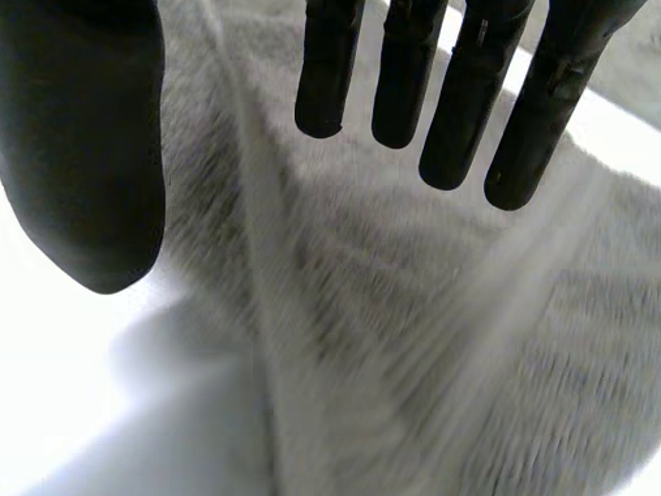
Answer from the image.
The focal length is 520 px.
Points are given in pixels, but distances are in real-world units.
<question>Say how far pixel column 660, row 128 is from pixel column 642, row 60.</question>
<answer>7.7 centimeters.</answer>
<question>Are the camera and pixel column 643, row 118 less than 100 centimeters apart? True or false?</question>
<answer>True.</answer>
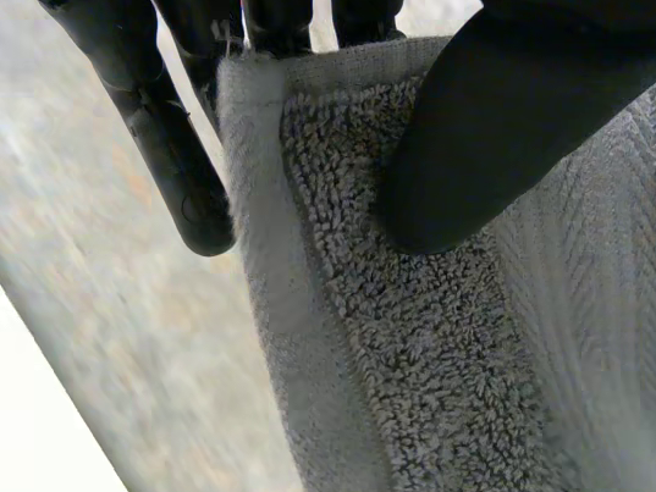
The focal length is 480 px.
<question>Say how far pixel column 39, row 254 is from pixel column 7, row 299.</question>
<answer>6.9 centimeters.</answer>
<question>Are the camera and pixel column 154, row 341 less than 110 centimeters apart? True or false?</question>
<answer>True.</answer>
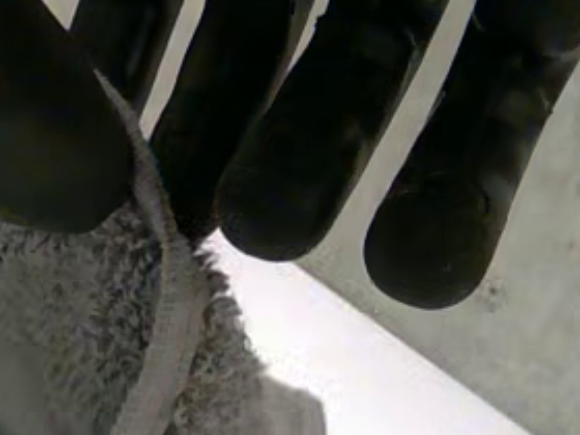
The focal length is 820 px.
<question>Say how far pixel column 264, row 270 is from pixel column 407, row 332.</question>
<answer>13.1 centimeters.</answer>
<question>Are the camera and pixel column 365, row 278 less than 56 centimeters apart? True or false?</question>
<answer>False.</answer>
